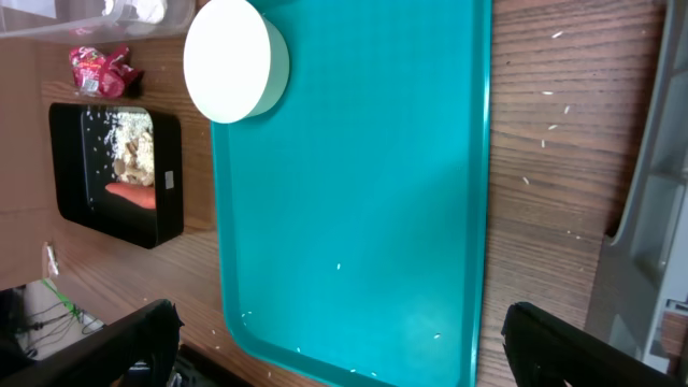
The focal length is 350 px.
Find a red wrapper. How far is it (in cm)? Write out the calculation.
Location: (103, 75)
Edge pixels: (104, 55), (106, 97)
Apparent size = sqrt((106 - 104)^2 + (97 - 55)^2) = 42 px
Real size ≈ 6.0 cm
Depth = focal length * real size / apparent size = 350 * 6.0 / 42 = 50.0 cm
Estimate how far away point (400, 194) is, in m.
0.320
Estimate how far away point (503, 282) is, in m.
0.289
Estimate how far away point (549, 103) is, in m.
0.255
